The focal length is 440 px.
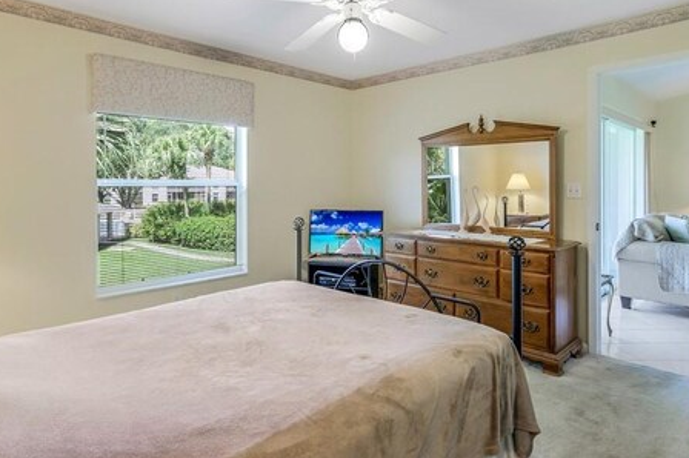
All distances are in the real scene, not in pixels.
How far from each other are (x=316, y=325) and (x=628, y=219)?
5.93 m

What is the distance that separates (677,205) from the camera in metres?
6.28

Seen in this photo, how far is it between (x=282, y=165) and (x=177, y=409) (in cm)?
320

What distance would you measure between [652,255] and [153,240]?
15.7ft

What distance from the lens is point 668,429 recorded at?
7.96ft

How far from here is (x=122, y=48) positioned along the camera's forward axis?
3165 millimetres

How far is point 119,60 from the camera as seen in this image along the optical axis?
311cm

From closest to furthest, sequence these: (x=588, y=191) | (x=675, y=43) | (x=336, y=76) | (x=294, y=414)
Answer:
(x=294, y=414)
(x=675, y=43)
(x=588, y=191)
(x=336, y=76)

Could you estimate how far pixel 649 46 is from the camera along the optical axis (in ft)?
9.47

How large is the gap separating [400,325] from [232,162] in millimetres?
2633

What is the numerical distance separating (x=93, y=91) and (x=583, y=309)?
157 inches

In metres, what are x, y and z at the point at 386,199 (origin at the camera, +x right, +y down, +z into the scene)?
(0.46, -0.34, 4.70)

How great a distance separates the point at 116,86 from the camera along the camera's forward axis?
3.12 m

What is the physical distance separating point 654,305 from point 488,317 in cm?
289

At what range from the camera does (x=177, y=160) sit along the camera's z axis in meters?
3.65

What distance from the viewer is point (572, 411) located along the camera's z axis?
8.64 ft

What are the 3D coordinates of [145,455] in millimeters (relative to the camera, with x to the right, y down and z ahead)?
(-448, 508, 1043)

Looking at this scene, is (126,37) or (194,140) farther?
(194,140)

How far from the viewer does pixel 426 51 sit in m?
3.72

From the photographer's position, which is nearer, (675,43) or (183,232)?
(675,43)

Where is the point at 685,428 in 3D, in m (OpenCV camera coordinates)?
(1.87, 1.09, 2.43)

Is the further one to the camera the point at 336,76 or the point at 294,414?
the point at 336,76

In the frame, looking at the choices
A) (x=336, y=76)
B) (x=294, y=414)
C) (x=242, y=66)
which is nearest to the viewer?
(x=294, y=414)
